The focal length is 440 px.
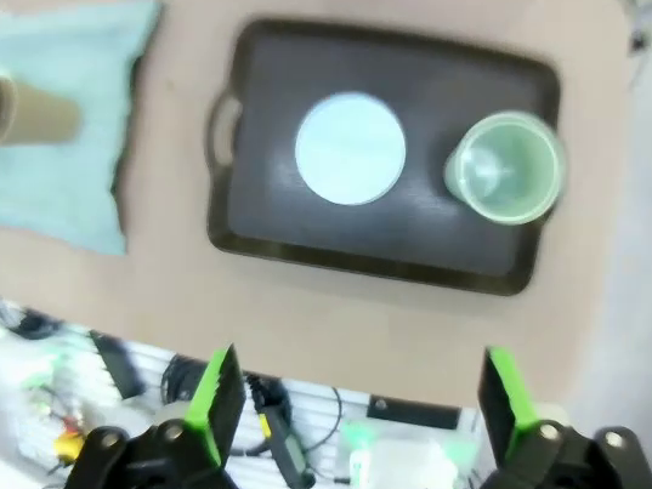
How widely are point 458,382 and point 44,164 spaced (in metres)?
0.66

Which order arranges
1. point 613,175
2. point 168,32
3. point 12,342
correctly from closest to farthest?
1. point 613,175
2. point 168,32
3. point 12,342

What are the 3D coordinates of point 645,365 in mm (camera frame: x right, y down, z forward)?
(1144, 443, 1251)

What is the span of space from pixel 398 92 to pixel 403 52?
49mm

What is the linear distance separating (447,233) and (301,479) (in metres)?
0.49

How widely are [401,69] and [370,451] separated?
581 mm

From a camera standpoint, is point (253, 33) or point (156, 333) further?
point (156, 333)

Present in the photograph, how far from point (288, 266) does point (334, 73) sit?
237 mm

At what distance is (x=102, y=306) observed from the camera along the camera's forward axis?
58.2 centimetres

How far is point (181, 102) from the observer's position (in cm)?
52.5

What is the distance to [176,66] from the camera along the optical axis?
1.704 feet

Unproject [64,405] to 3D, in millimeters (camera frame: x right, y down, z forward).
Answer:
(-563, 341, 784)

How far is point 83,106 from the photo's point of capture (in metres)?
0.54

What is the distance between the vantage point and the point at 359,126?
17.64 inches

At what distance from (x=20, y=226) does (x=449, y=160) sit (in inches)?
25.36

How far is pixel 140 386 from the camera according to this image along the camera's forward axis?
759 millimetres

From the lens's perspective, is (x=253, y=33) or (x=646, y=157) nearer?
(x=253, y=33)

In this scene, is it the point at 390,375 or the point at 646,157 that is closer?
the point at 390,375

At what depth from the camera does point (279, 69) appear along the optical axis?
499mm

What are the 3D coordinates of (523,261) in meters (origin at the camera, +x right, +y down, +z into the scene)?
(0.233, 0.020, 0.484)

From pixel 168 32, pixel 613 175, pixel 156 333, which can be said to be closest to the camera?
pixel 613 175

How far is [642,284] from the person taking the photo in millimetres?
1225

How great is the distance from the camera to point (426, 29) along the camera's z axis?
0.47m
